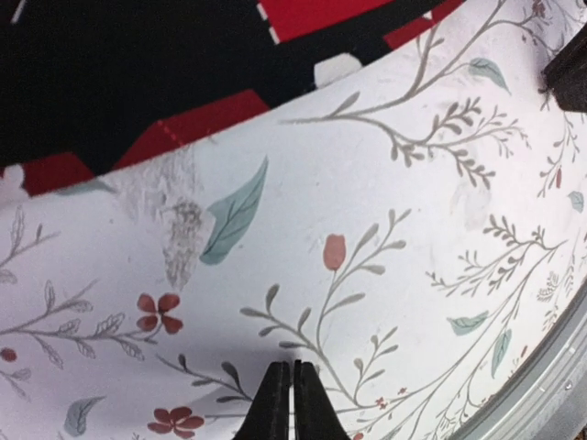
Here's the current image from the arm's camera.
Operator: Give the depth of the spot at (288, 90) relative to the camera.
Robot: about 7.7 cm
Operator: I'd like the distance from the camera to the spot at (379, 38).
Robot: about 8.0 cm
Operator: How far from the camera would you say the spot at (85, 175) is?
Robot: about 6.7 cm
